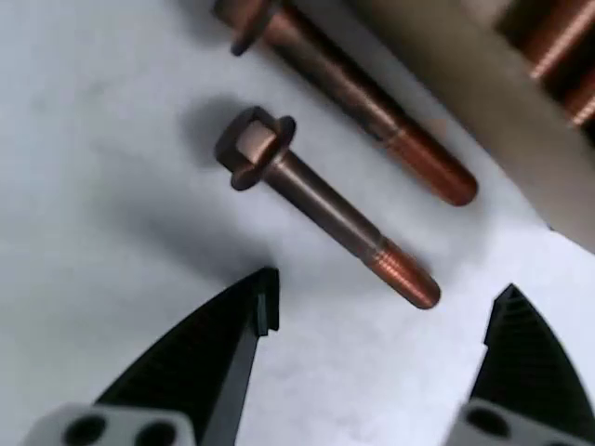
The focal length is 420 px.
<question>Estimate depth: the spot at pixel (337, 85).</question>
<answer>roughly 9.6 centimetres</answer>
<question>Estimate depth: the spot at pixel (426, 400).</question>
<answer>roughly 14.9 centimetres</answer>
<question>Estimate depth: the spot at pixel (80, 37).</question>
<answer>roughly 9.6 centimetres</answer>
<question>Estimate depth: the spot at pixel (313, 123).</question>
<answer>roughly 11.0 centimetres</answer>
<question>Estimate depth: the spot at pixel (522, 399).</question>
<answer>roughly 7.8 centimetres</answer>
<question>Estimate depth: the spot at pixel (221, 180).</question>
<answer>roughly 11.3 centimetres</answer>
